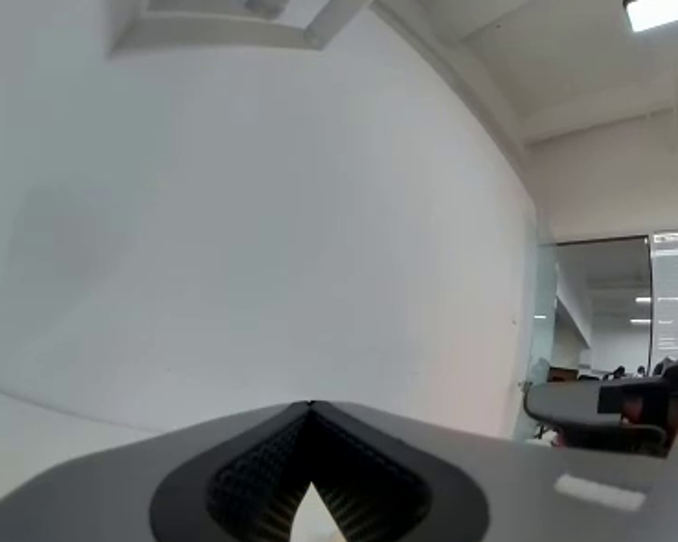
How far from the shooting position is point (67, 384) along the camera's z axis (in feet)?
1.29

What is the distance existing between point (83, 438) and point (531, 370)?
7.861 feet

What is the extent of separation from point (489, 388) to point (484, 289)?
0.56 m

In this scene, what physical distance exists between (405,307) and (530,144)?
3.02 m

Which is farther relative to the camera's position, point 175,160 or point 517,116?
point 517,116

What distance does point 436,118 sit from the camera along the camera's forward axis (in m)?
1.23

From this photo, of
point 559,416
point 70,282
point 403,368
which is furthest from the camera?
point 403,368

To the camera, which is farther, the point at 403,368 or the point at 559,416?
the point at 403,368

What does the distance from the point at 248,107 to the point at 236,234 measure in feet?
1.20

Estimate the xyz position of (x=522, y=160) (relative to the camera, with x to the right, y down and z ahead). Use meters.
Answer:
(1.869, -1.109, 2.455)

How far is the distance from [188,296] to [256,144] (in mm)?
435

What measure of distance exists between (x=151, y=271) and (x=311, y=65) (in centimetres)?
82.5

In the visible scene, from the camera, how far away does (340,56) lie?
89.8 centimetres

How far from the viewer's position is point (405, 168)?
3.413 feet

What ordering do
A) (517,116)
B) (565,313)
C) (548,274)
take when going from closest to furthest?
(548,274) → (517,116) → (565,313)

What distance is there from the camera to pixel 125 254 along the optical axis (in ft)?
1.62

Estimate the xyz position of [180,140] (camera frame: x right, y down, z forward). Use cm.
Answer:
(-37.6, -31.8, 57.2)

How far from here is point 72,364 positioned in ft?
1.33

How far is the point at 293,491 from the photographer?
0.09 m

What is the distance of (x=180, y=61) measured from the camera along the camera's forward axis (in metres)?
0.57

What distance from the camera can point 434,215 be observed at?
112.9 centimetres

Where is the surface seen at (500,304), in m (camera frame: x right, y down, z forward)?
(0.929, 0.188, 1.482)
